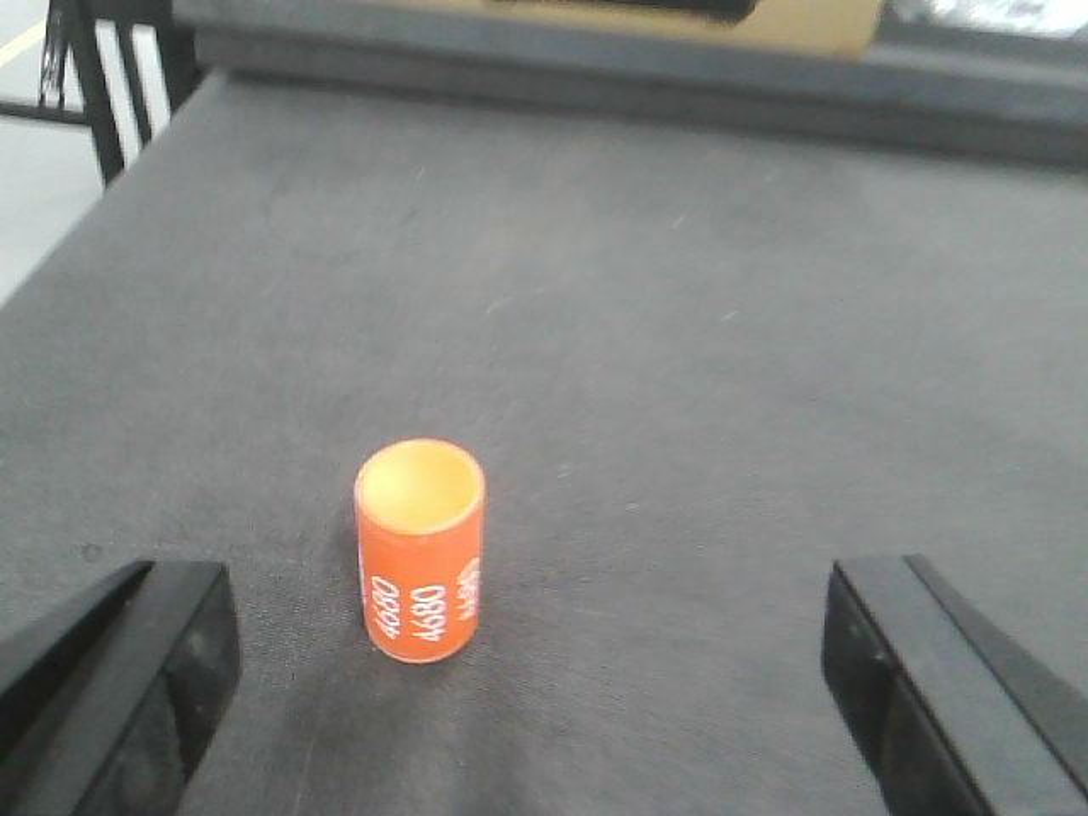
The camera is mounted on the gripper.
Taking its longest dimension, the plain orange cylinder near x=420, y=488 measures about 88mm.
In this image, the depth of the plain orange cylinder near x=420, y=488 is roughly 290mm.
